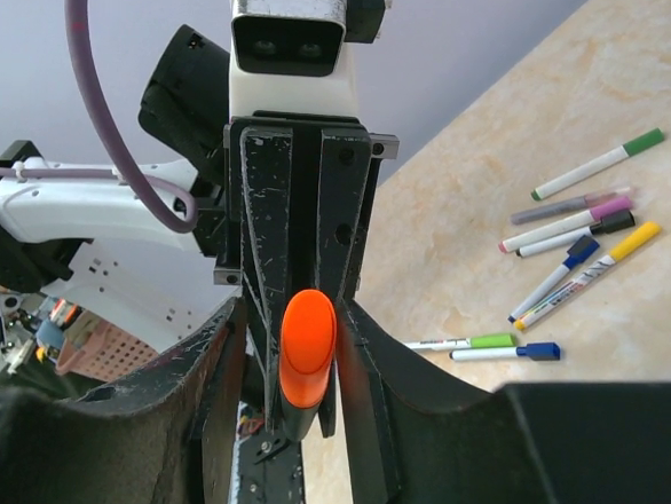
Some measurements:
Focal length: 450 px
<question>The blue cap near <542, 351>: still ahead of the fingertips after they advance 4 cm in the direction they face? True or false?</question>
<answer>True</answer>
<question>The yellow cap near <649, 230>: still ahead of the fingertips after they advance 30 cm in the direction they face? True or false?</question>
<answer>False</answer>
<question>The white pen barrel near <618, 154>: still ahead of the fingertips after they advance 10 cm in the direction they face? True or false?</question>
<answer>True</answer>
<question>The blue cap near <542, 351> sits on which side of the fingers, left or right?</question>
<answer>Right</answer>
<question>Checking: how far is the orange marker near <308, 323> from my camera right now?</question>
<answer>12.6 cm</answer>
<question>The yellow cap near <649, 230> is on the left or the right of the end effector?</question>
<answer>Right</answer>
